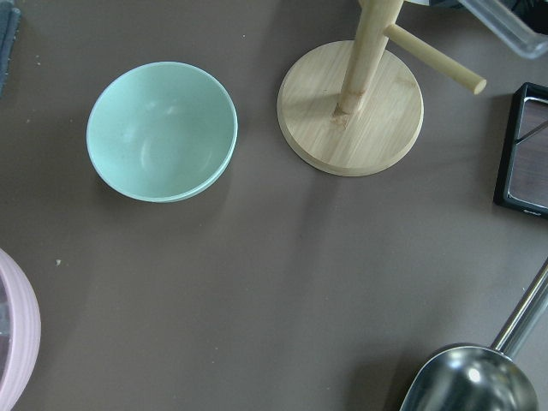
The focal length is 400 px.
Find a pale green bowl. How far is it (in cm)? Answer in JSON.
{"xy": [163, 124], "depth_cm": 40.0}
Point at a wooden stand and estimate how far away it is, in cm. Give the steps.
Position in the image: (351, 110)
Edges: (323, 45), (414, 142)
Apparent size = sqrt((414 - 323)**2 + (142 - 45)**2) = 133 px
True size ~ 14.1 cm
Depth = focal length * true size / apparent size = 400 * 14.1 / 133 = 42.4 cm
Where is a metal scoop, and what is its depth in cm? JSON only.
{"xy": [467, 377], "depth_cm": 33.1}
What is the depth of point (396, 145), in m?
0.395
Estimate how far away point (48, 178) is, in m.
0.403
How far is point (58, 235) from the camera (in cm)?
38.8
